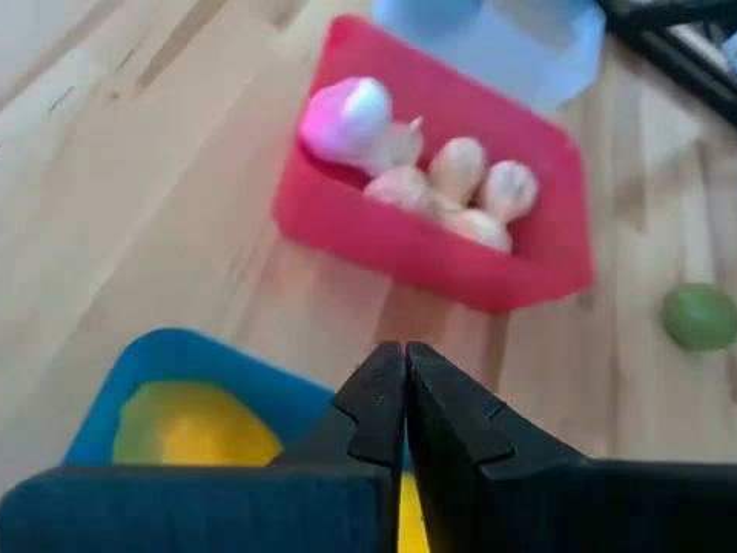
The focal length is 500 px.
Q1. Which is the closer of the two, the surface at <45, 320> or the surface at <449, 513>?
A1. The surface at <449, 513>

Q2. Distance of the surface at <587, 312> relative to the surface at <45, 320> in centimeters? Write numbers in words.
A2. Thirty-four centimetres

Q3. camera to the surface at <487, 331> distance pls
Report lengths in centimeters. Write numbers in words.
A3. Thirty-two centimetres

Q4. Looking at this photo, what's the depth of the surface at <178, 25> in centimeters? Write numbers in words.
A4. Thirty-two centimetres

